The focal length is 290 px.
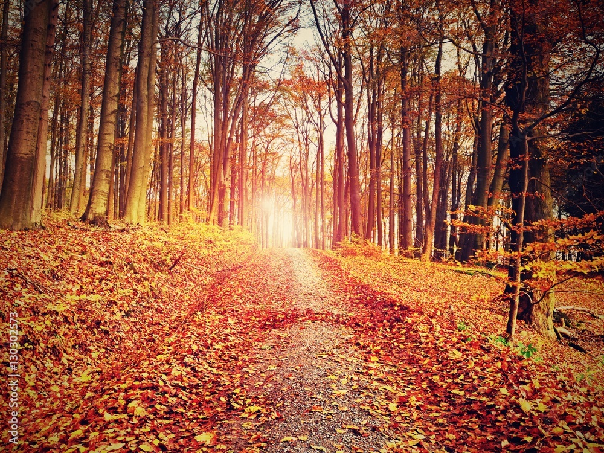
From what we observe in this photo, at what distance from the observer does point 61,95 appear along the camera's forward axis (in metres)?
19.5

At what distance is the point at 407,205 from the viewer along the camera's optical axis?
53.3ft

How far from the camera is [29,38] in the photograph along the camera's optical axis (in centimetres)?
709

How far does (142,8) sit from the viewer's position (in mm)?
10742

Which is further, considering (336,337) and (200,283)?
(200,283)

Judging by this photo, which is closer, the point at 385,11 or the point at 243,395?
the point at 243,395

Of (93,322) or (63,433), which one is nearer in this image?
(63,433)

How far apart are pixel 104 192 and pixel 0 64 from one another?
13562 millimetres

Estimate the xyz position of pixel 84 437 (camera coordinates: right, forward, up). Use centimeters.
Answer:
(-239, 314, -232)

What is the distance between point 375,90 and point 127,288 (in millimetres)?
18321

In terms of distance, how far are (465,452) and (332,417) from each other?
4.83ft

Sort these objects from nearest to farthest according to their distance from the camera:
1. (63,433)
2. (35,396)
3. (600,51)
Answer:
(63,433) < (35,396) < (600,51)

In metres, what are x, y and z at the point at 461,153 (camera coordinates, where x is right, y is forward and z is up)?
(14.80, 26.53, 6.83)

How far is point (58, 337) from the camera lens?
4.63 meters

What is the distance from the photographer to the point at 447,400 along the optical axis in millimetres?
3961

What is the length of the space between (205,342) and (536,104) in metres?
9.59

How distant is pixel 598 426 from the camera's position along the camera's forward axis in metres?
3.10

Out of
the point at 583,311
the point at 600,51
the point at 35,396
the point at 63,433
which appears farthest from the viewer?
the point at 583,311

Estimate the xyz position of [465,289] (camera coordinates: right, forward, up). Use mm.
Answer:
(6131, 10703, -2369)

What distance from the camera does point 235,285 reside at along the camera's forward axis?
382 inches

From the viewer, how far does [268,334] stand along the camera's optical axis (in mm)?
6234

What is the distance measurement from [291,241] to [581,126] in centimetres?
4566

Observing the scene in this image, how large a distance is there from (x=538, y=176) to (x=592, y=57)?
268 cm
